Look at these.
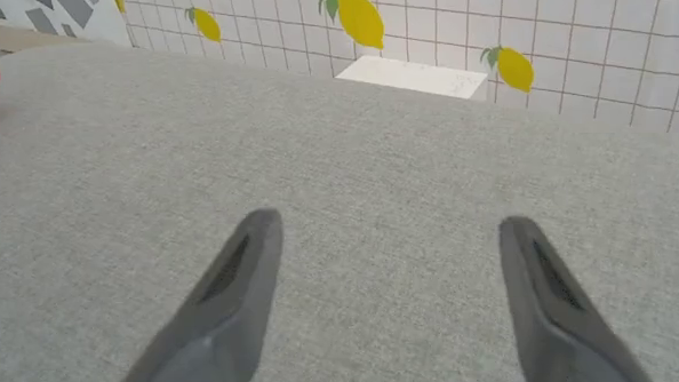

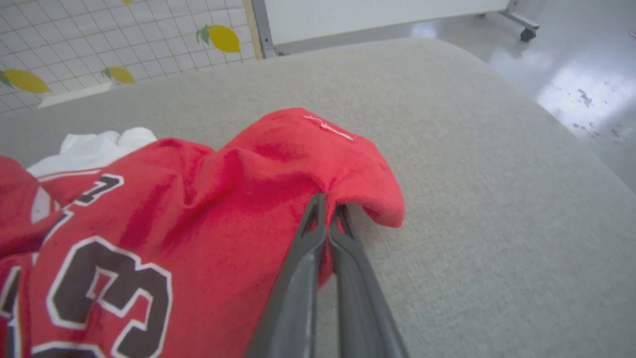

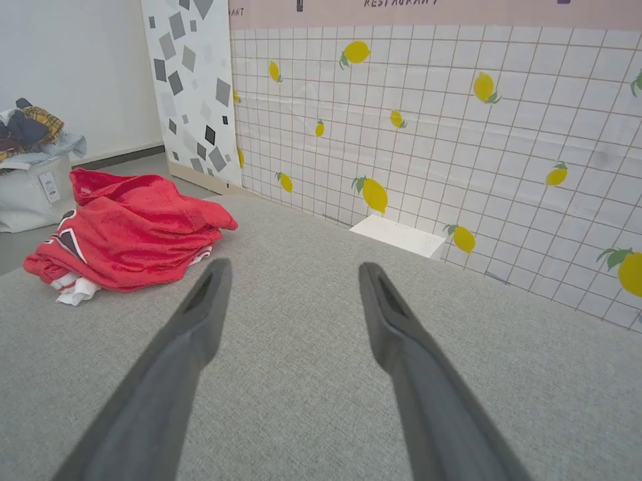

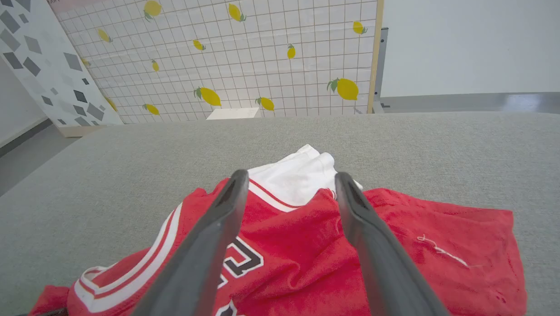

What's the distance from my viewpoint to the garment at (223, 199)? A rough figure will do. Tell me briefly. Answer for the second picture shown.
The depth is 6 in.
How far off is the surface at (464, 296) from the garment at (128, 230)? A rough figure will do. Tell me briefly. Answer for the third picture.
It comes to 13 in.
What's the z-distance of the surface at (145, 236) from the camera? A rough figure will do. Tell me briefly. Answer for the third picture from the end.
Close to 6 in.
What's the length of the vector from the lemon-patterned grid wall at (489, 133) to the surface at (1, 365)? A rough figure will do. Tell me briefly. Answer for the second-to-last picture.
35 in
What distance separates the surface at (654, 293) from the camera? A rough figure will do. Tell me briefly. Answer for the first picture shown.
Close to 7 in.
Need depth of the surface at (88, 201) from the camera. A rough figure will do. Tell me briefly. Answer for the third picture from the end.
Estimated at 5 in.
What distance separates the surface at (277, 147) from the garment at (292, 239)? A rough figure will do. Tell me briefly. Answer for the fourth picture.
roughly 7 in
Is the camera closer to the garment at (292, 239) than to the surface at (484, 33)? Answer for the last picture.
Yes.
